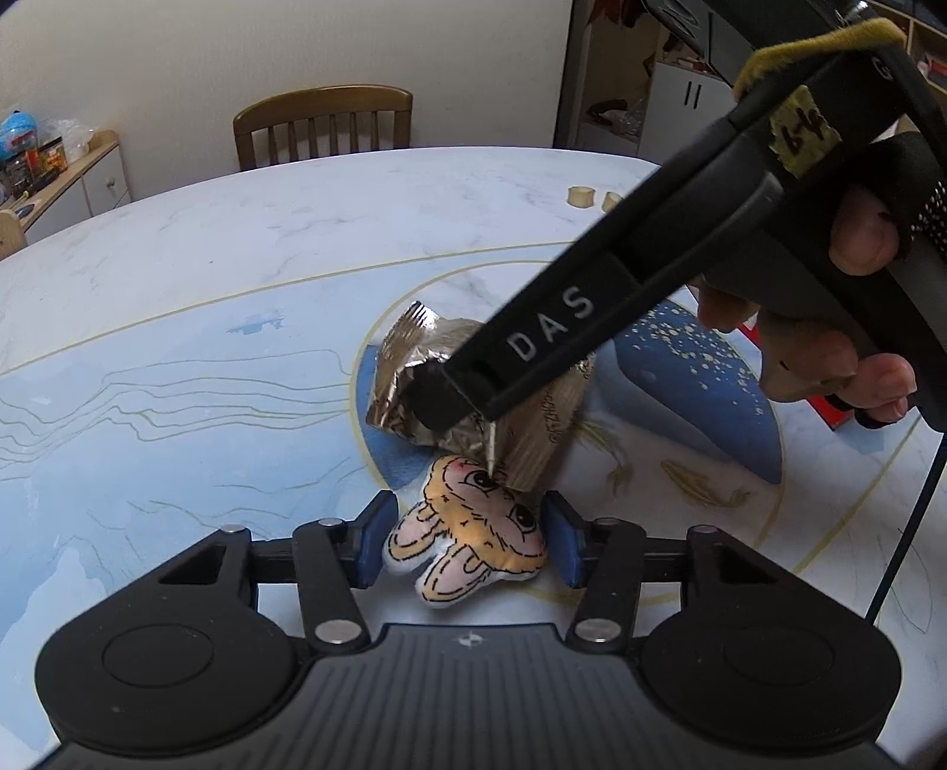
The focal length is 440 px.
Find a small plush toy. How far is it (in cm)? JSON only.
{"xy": [468, 522], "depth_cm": 13.0}
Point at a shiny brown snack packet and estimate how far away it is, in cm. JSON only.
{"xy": [514, 448], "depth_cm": 14.1}
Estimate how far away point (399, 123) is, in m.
0.932
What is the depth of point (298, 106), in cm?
81.5
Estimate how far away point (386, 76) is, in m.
0.903
